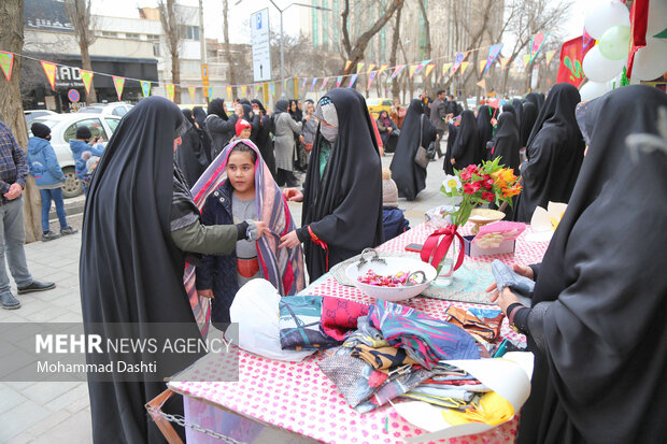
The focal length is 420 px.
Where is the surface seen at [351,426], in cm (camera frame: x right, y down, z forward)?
(5, 62, 127)

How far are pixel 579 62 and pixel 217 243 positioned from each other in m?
6.84

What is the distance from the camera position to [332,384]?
1465 millimetres

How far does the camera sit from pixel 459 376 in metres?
1.37

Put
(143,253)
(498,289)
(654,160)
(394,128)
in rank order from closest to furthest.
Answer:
(654,160) < (498,289) < (143,253) < (394,128)

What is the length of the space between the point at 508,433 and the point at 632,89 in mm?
1075

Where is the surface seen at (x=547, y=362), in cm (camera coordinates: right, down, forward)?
(67, 44, 132)

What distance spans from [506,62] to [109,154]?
28.2 metres

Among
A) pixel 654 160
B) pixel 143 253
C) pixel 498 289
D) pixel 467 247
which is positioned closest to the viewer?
pixel 654 160

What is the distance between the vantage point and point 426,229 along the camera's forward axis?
3246 millimetres

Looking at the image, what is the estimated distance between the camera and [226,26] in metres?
24.8

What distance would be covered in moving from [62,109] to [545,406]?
32.4 m

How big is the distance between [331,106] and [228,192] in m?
0.90

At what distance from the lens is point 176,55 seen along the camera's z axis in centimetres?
2112

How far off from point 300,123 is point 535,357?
9531 mm

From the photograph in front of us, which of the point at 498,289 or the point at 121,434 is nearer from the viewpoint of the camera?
the point at 498,289

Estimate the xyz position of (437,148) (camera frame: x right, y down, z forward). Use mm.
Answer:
(3537, -2492, 14266)

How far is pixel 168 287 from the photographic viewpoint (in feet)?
6.85

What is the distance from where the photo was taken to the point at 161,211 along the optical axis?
202 cm

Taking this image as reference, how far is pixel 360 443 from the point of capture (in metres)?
1.21

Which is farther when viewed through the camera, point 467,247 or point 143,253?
point 467,247

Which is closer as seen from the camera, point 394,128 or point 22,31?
point 22,31

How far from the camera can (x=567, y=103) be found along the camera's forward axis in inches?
169
